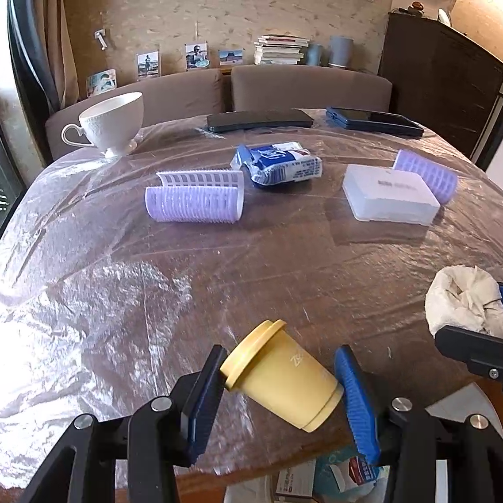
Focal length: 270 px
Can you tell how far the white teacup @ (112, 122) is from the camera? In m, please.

I'd say 0.216 m.

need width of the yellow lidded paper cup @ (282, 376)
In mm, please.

Something like 30 mm.

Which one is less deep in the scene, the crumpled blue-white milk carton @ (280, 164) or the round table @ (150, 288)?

Closer: the round table

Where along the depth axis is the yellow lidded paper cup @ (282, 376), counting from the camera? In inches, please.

4.1 in from the camera.

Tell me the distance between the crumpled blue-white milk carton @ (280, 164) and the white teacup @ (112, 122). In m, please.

Looks like 0.203 m.

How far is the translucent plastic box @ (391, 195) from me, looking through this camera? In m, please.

0.199 m or so.

